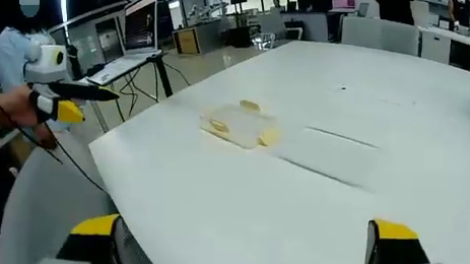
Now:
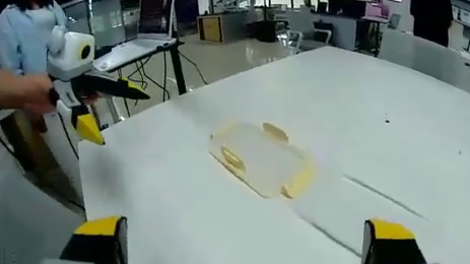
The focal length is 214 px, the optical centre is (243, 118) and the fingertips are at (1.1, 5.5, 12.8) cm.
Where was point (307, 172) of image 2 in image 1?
[276, 129]
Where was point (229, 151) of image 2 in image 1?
[216, 121]
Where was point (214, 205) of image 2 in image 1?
[208, 158]
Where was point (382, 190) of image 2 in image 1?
[340, 133]
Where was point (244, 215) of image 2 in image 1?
[232, 161]
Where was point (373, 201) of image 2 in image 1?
[333, 141]
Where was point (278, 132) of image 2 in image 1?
[252, 105]
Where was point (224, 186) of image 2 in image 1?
[215, 145]
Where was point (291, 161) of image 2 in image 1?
[264, 123]
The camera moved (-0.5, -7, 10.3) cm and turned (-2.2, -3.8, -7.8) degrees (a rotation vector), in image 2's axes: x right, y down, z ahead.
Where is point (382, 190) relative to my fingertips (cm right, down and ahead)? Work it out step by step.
In image 1: (340, 133)
Lens distortion: too large to triangulate
Depth ≈ 26.5 cm
Right of the camera ≈ 21.4 cm
Down from the camera ≈ 11.1 cm
Offset = (right, down, depth) - fingertips = (21.4, 11.1, 26.5) - (1.1, 5.5, 12.8) = (20.3, 5.6, 13.7) cm
Between the fingers? no
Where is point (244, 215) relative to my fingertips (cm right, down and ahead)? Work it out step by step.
In image 1: (232, 161)
Lens distortion: too large to triangulate
Depth ≈ 26.4 cm
Right of the camera ≈ 0.1 cm
Down from the camera ≈ 13.0 cm
Offset = (right, down, depth) - fingertips = (0.1, 13.0, 26.4) - (1.1, 5.5, 12.8) = (-1.0, 7.5, 13.6) cm
Between the fingers? no
